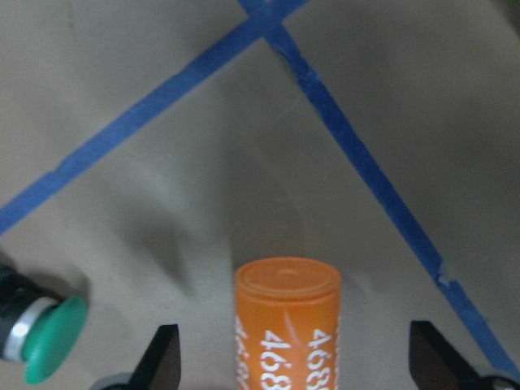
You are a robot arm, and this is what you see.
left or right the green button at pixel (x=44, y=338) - left
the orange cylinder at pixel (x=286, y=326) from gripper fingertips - 0.9 cm
